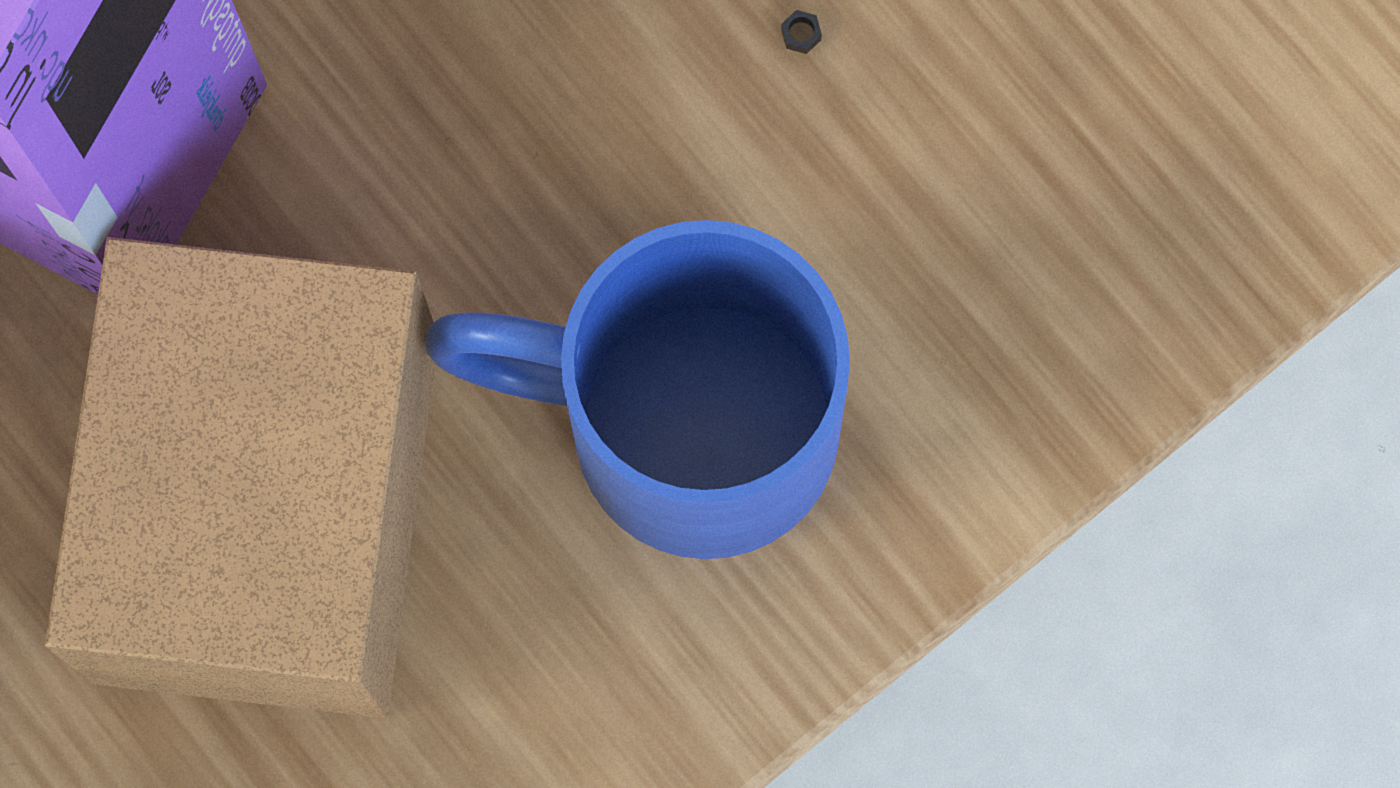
Tell me the distance from the camera to the box at (244, 478). Tell me briefly.
Answer: Estimated at 90.6 cm.
How far away does the nut at (801, 18) sit from the point where this was shot? Tell me briefly.
Answer: Looks like 100.2 cm.
How much distance separates the camera from the mug at (683, 383)? Answer in a sentence.
Answer: I'd estimate 98.2 cm.
Is the spot at (125, 20) more in the foreground than the spot at (1082, 742)? (Y/N)
Answer: Y.
is the spot at (534, 761) closer than 50 cm to the camera
(Y/N)
Answer: N.
Can you tell if the spot at (457, 483) is more than 60 cm away from the camera? (Y/N)
Answer: Y.
What is the depth value of the spot at (313, 680)? Tell me briefly.
Answer: Roughly 90.4 cm from the viewpoint.
distance from camera to the spot at (770, 400)? Tell me briefly.
Answer: 98.1 cm.
